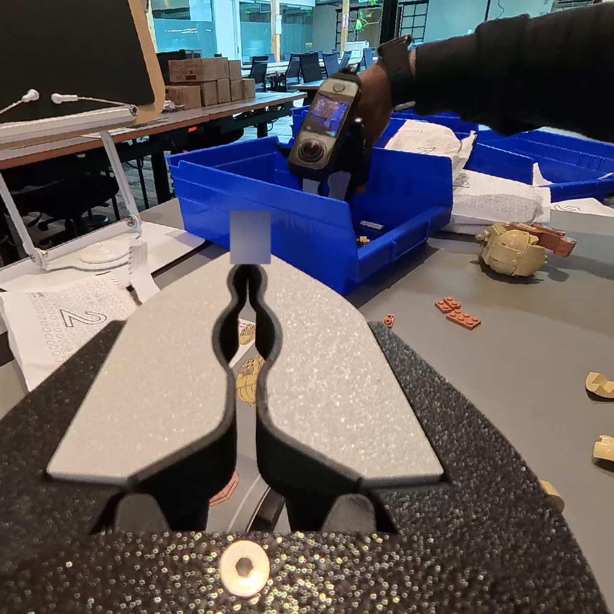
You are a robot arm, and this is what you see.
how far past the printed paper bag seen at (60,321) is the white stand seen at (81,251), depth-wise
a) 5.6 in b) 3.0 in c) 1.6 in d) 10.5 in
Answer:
a
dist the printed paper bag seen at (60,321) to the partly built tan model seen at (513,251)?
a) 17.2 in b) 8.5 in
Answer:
a
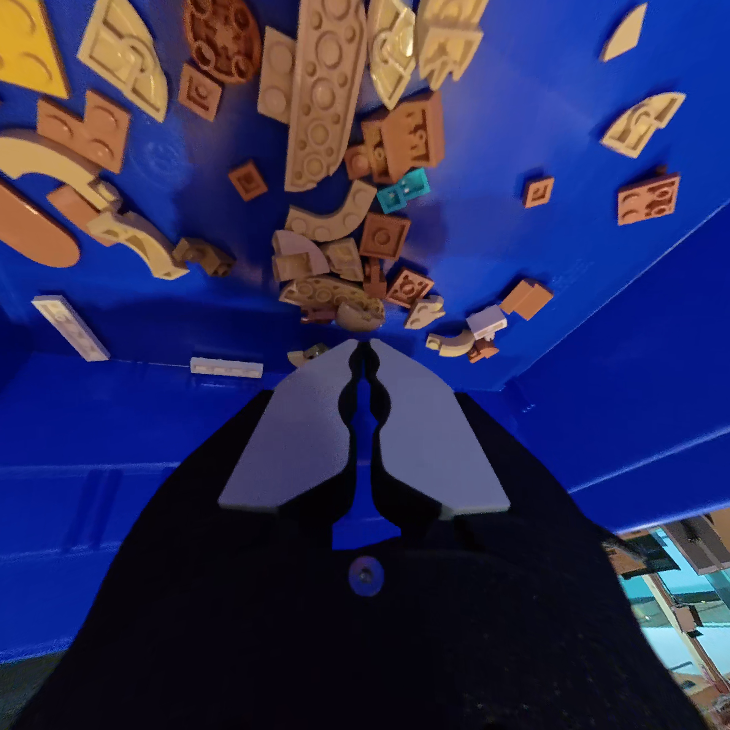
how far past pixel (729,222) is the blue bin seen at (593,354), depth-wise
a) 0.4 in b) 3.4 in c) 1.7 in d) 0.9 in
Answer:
c
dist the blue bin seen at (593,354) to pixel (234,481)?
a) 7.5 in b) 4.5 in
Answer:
a
